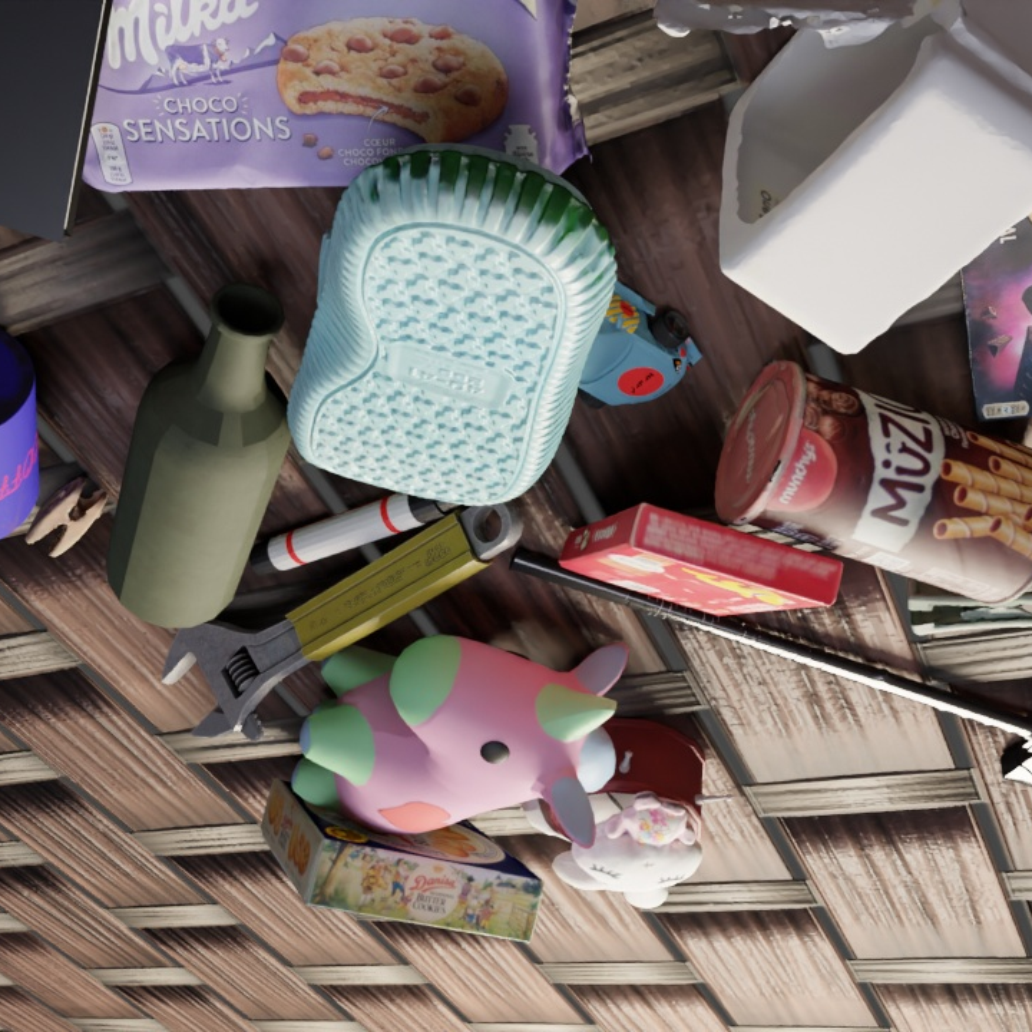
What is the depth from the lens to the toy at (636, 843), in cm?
76.6
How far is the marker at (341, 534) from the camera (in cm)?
67.8
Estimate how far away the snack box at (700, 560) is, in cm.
59.9
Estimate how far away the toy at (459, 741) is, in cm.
75.5
